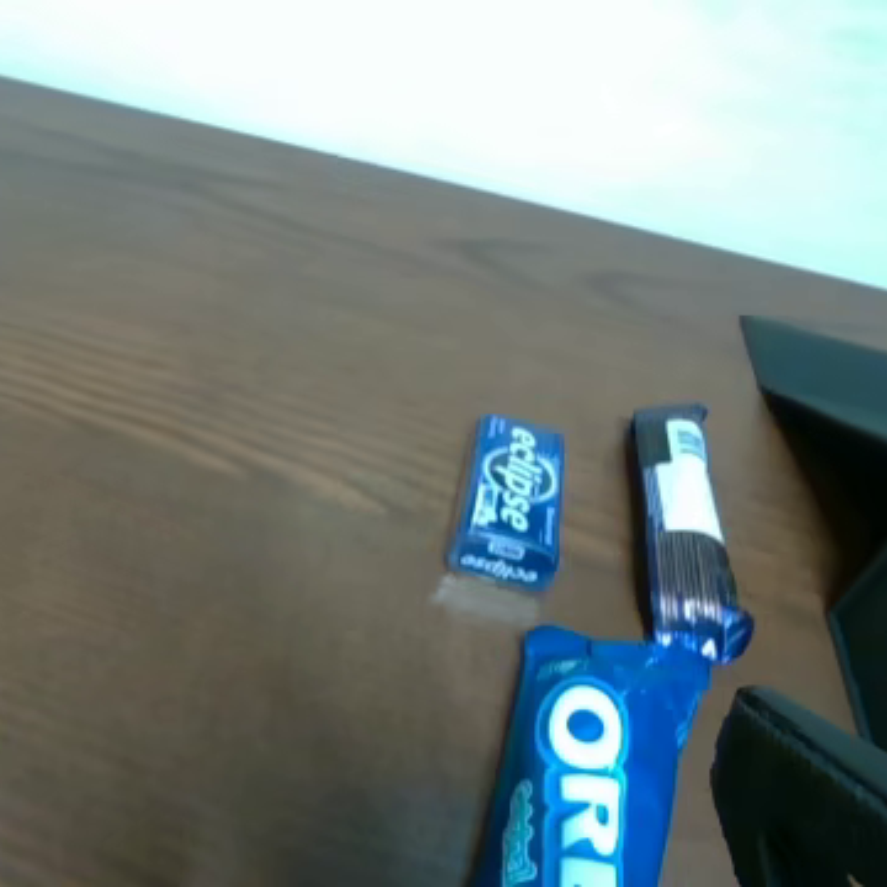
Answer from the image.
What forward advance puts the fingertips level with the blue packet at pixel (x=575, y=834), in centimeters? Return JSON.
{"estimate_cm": 6.5}
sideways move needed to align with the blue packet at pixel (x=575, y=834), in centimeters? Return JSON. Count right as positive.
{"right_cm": 5.8}
